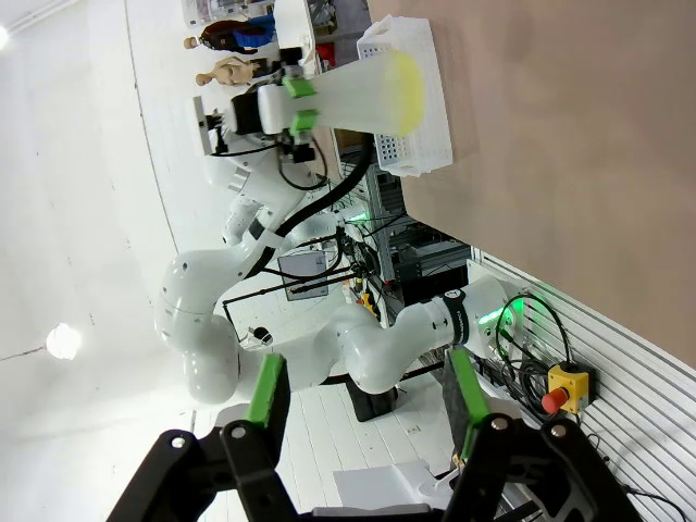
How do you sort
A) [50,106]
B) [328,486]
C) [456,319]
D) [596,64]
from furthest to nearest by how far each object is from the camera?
[50,106] > [328,486] > [456,319] > [596,64]

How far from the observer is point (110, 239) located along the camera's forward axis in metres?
3.939

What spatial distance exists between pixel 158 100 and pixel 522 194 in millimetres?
4356

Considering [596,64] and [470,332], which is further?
[470,332]

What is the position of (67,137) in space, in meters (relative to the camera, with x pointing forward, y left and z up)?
(3.439, 3.159, 1.453)

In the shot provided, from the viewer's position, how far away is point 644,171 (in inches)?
11.57

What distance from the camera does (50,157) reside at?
3.414 meters

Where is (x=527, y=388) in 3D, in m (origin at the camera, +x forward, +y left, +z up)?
(0.787, -0.393, -0.269)

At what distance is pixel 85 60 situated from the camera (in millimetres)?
3251

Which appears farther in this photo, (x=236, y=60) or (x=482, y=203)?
(x=236, y=60)

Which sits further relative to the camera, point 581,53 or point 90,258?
point 90,258

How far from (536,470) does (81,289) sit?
198.92 inches

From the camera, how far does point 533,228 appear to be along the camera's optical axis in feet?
1.647

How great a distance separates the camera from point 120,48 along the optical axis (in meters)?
3.365

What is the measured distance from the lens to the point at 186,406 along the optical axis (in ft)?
11.986

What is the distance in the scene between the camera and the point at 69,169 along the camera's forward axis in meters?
3.544

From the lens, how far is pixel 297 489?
8.418ft

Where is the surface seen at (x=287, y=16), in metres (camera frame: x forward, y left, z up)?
(1.744, 0.326, 1.300)

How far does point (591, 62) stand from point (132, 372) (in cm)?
503.5

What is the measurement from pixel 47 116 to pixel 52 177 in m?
0.717

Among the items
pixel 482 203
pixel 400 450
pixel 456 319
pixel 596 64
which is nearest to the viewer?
pixel 596 64

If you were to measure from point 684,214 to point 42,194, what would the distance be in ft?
16.621

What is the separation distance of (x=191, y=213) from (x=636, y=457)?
14.692 ft
